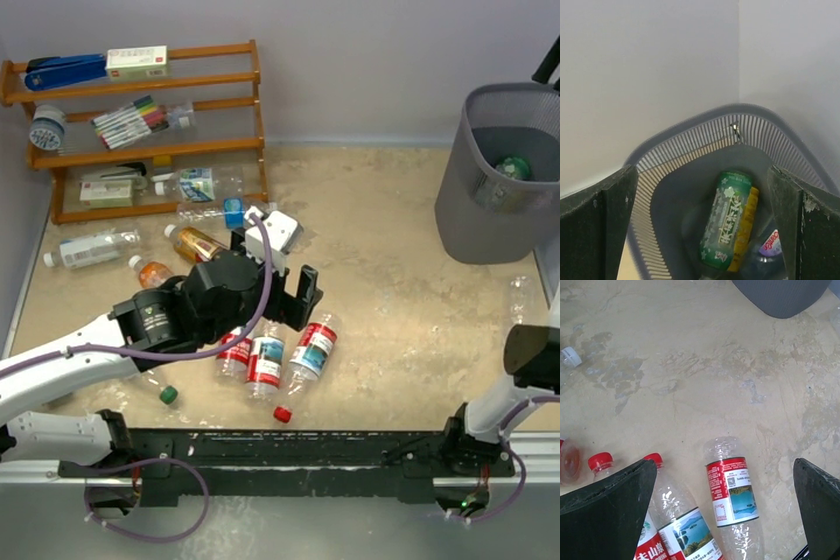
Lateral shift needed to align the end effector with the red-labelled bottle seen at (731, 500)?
Right by 1 millimeter.
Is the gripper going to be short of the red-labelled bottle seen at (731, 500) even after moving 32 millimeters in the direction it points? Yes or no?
Yes.
